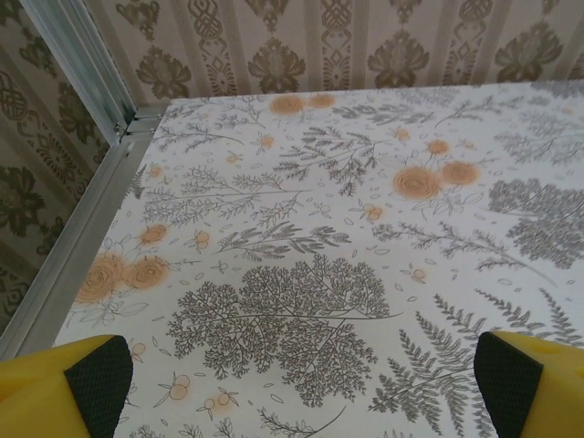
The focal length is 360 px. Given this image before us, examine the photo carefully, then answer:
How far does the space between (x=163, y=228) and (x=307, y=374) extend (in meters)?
0.177

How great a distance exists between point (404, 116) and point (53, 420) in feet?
1.259

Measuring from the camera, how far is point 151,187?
0.349m

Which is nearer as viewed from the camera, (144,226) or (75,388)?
(75,388)

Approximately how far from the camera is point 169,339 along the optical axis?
249mm

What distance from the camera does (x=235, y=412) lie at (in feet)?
0.706

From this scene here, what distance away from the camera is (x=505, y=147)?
337 mm

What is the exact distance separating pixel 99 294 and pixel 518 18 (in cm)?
47.3

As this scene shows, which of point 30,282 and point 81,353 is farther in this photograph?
point 30,282

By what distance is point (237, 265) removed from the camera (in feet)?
0.925

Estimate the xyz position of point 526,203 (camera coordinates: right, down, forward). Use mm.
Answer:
(192, -13, 292)

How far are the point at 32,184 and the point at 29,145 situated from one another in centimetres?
3.8

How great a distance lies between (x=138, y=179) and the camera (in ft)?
1.174

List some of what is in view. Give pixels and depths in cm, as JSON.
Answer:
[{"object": "metal rail", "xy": [82, 237], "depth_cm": 33.0}]

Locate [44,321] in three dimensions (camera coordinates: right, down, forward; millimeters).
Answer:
(-194, 79, 271)

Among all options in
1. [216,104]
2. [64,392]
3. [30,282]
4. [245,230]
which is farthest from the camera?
[216,104]

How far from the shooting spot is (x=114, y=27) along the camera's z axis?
0.392 metres

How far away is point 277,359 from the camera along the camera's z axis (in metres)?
0.233
